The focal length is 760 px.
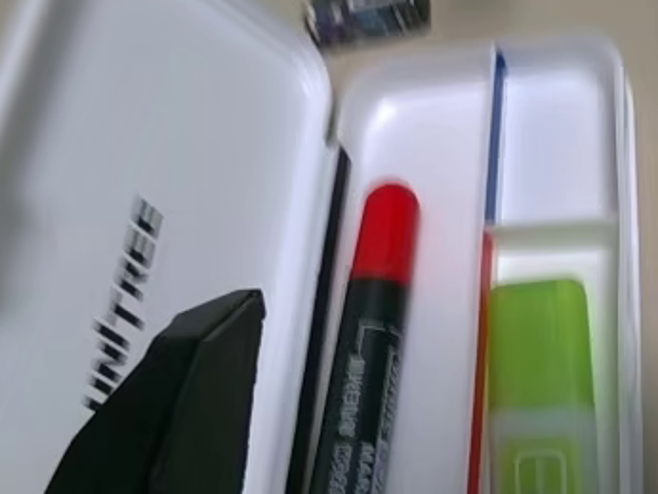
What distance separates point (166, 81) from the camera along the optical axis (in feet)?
0.676

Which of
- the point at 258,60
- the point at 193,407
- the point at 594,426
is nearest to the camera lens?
the point at 193,407

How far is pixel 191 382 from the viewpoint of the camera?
0.317 ft

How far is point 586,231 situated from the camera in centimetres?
19.9

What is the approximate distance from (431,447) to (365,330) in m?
0.035

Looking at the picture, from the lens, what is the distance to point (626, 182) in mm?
200

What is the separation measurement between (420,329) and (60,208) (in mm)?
95

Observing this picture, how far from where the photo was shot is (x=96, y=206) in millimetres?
185

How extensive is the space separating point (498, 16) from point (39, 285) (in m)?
0.167

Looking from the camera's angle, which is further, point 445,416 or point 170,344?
point 445,416

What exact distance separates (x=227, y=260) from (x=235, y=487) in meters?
0.102

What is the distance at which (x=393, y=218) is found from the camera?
215 millimetres

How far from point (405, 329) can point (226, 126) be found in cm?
7.5

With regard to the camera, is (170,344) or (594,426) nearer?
(170,344)

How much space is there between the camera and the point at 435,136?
23.3 cm

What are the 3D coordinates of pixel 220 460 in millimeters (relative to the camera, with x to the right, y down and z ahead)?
(-15, 29, 104)

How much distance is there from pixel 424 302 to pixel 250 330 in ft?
0.313

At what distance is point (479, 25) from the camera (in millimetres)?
252

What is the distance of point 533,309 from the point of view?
19.0 centimetres

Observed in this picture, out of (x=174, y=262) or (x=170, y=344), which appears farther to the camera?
(x=174, y=262)

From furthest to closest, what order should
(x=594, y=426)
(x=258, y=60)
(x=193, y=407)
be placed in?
(x=258, y=60) → (x=594, y=426) → (x=193, y=407)

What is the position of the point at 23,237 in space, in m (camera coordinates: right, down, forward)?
(-0.066, -0.002, 0.172)

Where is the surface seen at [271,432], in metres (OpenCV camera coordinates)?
(-0.014, 0.048, 0.196)
